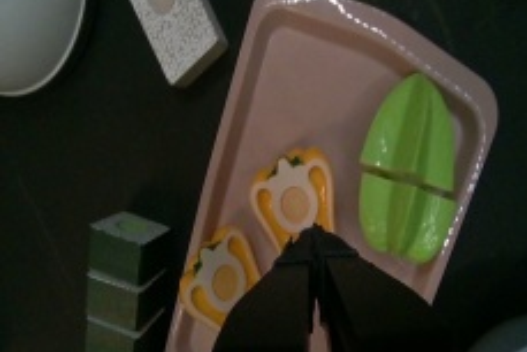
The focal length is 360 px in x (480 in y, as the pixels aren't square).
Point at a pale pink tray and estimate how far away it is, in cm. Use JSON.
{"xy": [316, 67], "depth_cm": 22.5}
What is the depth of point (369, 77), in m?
0.220
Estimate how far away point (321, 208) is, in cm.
21.0
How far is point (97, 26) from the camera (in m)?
0.248
